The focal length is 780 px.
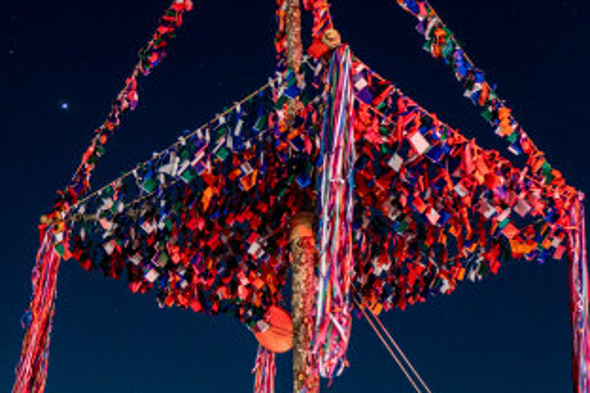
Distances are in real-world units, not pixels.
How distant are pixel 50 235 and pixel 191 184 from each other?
1.06 meters

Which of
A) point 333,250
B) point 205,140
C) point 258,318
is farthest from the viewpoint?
point 258,318

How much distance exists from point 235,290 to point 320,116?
77.0 inches

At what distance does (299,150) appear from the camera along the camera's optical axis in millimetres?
4931

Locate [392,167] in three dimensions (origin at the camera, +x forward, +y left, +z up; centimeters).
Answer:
(491, -58, 18)

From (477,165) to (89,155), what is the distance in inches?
101

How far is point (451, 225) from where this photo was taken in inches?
224

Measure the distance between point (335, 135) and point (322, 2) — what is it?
1.89 m

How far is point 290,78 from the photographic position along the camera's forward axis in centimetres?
460

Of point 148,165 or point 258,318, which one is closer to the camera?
point 148,165

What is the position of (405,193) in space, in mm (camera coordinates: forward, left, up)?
(5368, -717, 19)

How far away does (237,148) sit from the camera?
4770 mm

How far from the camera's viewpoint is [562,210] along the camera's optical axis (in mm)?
5455

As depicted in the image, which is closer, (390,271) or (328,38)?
(328,38)

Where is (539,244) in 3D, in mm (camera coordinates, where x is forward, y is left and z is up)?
(5612, -1631, -328)

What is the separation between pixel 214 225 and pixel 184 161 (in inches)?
28.6

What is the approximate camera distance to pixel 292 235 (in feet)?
17.0

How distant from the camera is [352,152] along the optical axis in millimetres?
4197

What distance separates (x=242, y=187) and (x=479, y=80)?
69.4 inches

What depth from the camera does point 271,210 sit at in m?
5.41

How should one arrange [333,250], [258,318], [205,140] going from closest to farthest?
[333,250] < [205,140] < [258,318]

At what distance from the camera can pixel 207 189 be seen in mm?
5070
